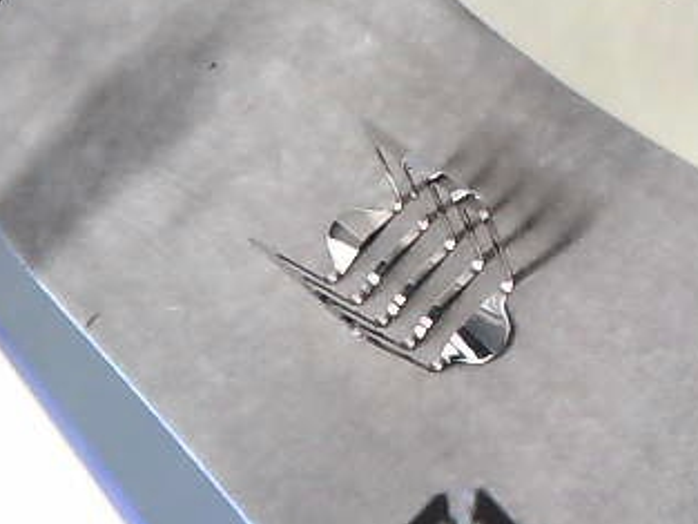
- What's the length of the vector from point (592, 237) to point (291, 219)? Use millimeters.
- Estimated: 161 mm.
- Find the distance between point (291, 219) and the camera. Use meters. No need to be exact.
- Roughly 0.53 m.
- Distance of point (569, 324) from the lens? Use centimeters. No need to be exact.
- Approximately 43 cm.
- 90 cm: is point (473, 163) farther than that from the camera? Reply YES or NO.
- NO
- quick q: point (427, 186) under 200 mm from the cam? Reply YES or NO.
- NO
